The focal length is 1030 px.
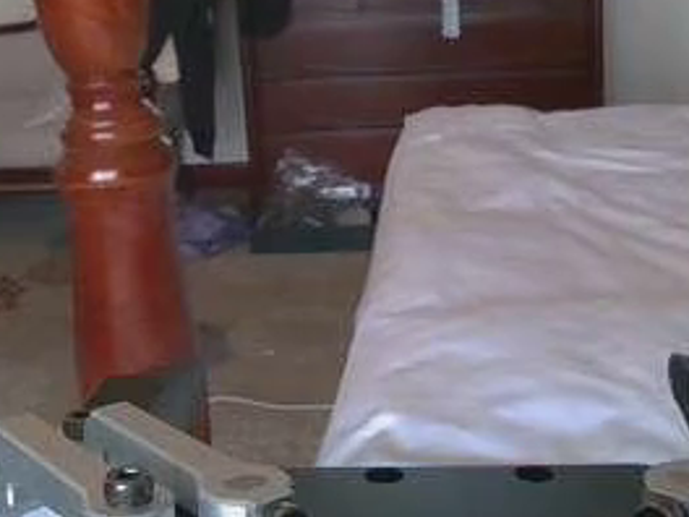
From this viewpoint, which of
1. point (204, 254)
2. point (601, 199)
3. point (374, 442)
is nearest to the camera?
point (374, 442)

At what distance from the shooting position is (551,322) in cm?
91.0

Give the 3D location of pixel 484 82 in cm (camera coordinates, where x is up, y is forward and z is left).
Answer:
(56.7, 324.8, -45.1)

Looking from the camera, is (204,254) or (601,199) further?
(204,254)

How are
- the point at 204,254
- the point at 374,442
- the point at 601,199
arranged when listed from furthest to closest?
the point at 204,254 > the point at 601,199 > the point at 374,442

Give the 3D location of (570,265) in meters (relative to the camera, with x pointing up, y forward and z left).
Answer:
(-0.005, 1.069, -0.236)

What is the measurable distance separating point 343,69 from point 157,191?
2592 millimetres

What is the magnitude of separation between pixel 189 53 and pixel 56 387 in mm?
1065

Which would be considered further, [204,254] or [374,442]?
[204,254]

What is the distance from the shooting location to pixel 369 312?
1.044 m

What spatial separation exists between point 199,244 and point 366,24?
86.5cm

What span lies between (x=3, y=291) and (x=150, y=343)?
7.667 ft

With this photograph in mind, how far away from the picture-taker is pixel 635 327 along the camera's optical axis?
2.922 ft

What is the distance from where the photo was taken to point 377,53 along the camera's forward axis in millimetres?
3247

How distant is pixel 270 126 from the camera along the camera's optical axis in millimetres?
3368

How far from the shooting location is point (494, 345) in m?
0.880

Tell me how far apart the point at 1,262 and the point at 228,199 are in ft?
2.660

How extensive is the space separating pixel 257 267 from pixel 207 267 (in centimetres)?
14.8

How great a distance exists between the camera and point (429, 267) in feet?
3.571

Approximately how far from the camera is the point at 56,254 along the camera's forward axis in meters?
3.244

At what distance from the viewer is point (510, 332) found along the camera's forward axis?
89.8cm

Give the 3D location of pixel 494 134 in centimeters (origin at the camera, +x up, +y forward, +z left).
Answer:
(20.5, 167.0, -24.8)
